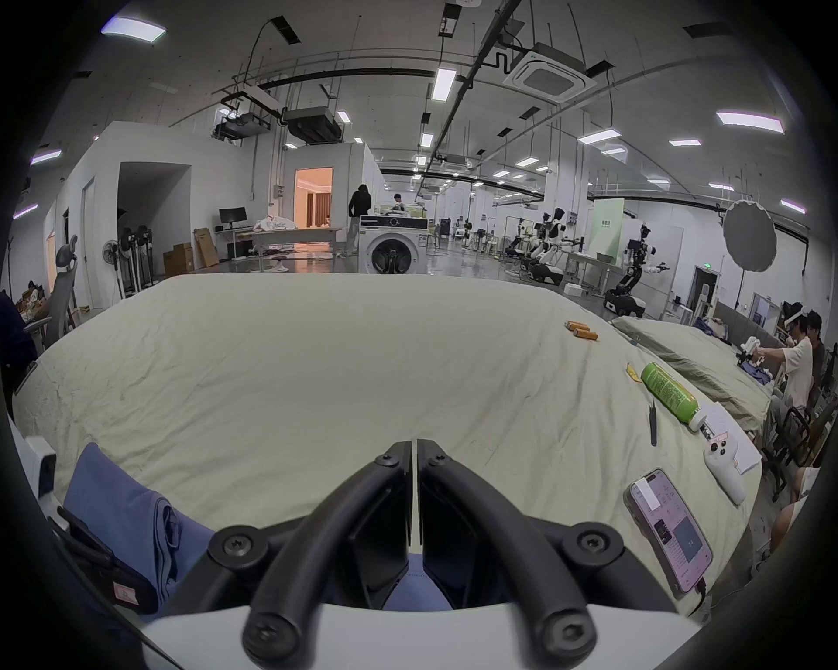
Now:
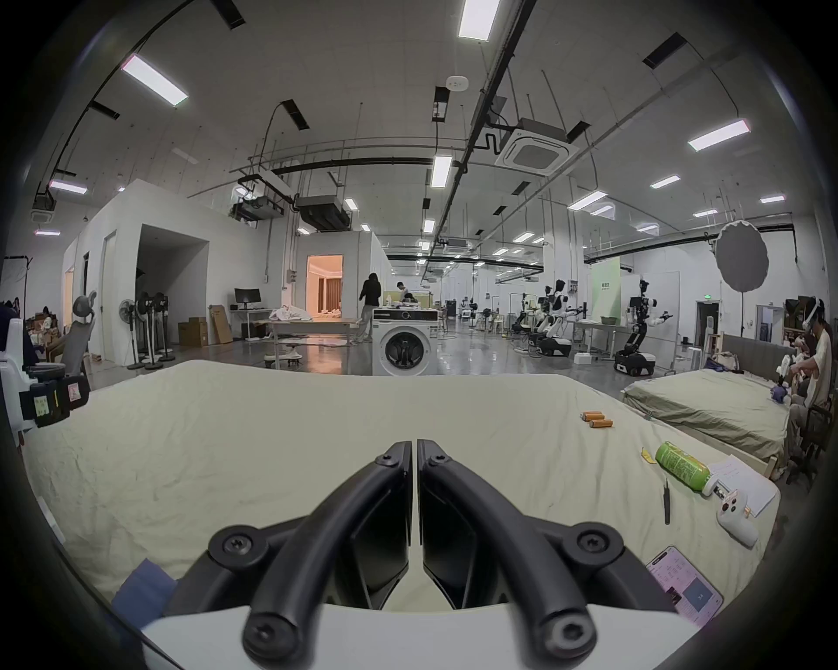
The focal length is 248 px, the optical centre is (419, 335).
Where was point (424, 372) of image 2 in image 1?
[409, 275]
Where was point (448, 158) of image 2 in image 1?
[452, 72]
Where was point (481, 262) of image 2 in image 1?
[479, 182]
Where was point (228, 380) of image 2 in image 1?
[208, 285]
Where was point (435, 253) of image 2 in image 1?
[432, 169]
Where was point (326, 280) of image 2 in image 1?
[315, 195]
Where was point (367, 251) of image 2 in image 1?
[359, 163]
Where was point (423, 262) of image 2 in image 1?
[418, 178]
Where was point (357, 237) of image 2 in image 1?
[348, 149]
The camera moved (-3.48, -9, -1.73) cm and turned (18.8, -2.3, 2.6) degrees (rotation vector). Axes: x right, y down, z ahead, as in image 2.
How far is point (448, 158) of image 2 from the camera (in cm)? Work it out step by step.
Same point in image 1: (452, 72)
Lens distortion: too large to triangulate
Depth by eye ≈ 350.8 cm
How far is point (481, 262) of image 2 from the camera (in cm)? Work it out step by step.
Same point in image 1: (479, 182)
Lens distortion: too large to triangulate
Depth by eye ≈ 800.4 cm
